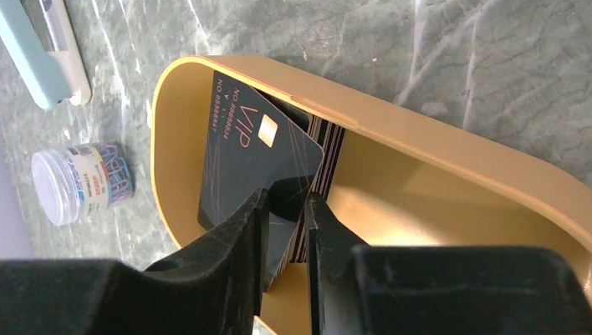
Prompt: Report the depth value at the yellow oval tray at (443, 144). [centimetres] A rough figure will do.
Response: Its depth is about 10 centimetres.

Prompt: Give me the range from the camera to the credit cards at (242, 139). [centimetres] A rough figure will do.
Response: 15 centimetres or so.

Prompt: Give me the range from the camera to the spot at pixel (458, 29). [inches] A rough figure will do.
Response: Roughly 5 inches.

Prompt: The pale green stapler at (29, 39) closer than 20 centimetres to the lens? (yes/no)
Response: no

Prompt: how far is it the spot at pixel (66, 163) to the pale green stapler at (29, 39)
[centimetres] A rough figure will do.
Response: Best guess: 11 centimetres.

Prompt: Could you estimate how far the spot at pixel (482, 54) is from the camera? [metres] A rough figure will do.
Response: It's 0.12 metres away.

